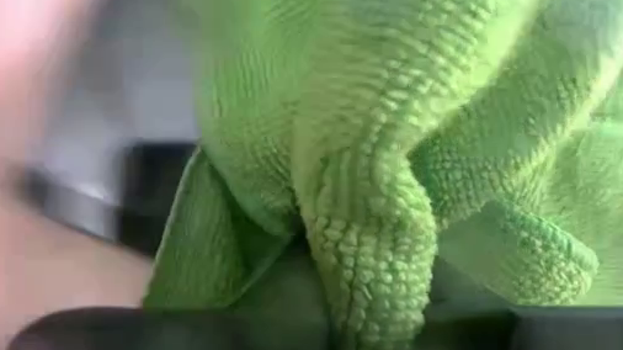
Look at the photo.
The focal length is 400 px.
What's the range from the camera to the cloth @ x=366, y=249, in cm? 6 cm.
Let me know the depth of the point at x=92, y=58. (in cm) 14 cm.
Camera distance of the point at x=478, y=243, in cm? 10 cm.
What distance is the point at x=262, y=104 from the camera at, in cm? 8 cm.
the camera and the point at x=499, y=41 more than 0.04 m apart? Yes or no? Yes.
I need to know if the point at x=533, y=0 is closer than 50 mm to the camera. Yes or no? No.
